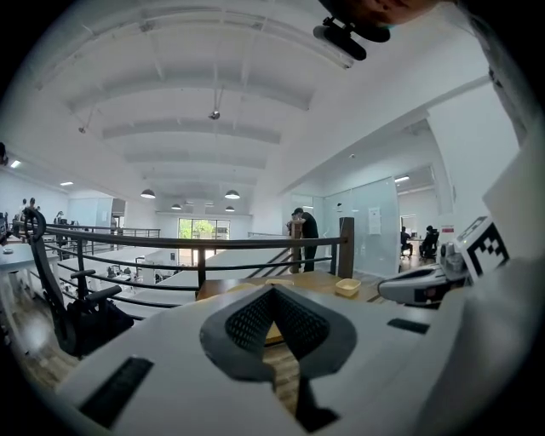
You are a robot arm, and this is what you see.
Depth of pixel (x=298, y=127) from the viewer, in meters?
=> 2.538
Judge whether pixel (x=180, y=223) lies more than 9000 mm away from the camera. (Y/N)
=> N
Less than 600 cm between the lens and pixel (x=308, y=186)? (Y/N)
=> Y
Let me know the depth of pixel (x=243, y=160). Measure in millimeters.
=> 4452
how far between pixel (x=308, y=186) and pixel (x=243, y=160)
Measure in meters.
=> 2.538
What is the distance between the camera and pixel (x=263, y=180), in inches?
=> 194.5
